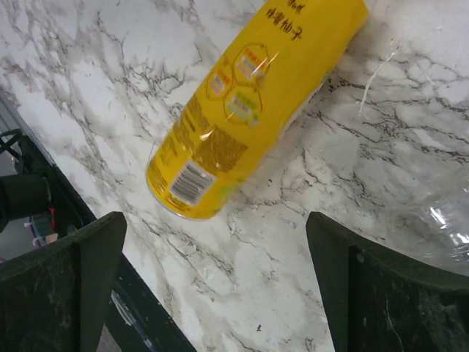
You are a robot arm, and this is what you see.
Is the yellow bottle @ <275, 64> at a distance of at most 4 cm from the gripper's fingertips, in a straight line?
a) No b) Yes
a
If the gripper moves 3.9 cm straight forward, do its fingertips overshoot the position level with the marble @ <421, 108>?
a) No b) Yes
a
I need the marble @ <421, 108> lined up with the gripper without moving the gripper. Should I move it left or right, as it appears in the image?
a) left b) right
a
